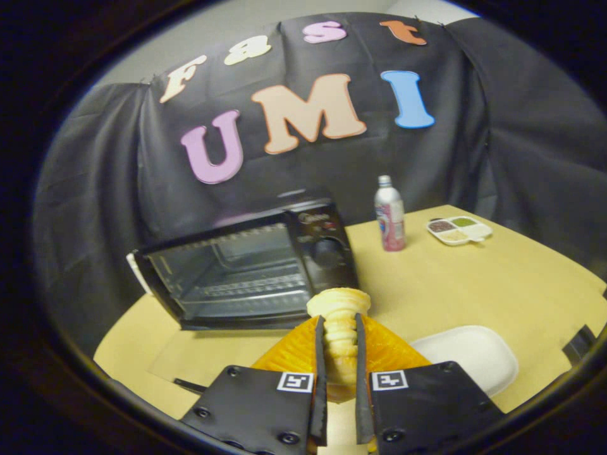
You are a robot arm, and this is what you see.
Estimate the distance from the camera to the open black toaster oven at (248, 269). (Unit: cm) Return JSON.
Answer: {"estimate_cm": 46.8}
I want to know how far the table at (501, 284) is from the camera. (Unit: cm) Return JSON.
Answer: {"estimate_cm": 22.0}
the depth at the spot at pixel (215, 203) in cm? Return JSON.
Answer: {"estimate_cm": 79.4}
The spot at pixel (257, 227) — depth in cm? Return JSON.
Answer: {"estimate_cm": 23.7}
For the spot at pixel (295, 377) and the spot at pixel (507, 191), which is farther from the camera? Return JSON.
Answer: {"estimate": "spot at pixel (507, 191)"}
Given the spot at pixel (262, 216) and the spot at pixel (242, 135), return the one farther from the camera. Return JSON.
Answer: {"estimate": "spot at pixel (242, 135)"}
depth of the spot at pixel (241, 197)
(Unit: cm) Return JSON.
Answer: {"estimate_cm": 76.7}
